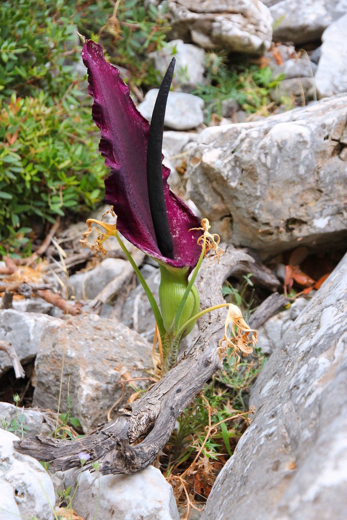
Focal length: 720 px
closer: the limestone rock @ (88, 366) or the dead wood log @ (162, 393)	The dead wood log
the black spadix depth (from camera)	3.3ft
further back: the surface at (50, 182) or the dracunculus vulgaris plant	The surface at (50, 182)
